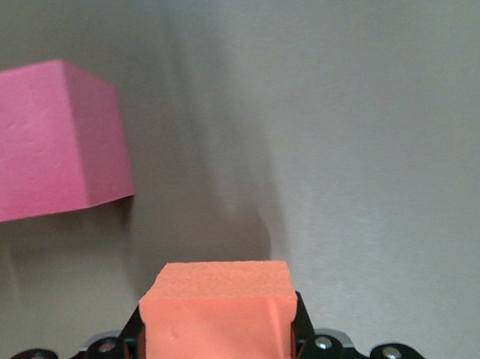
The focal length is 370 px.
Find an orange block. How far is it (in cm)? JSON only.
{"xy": [218, 328], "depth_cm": 12.3}
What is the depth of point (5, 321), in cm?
20.3
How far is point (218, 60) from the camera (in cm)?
20.1
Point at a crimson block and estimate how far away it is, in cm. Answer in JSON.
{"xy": [32, 143], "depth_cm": 14.3}
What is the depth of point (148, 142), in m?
0.202
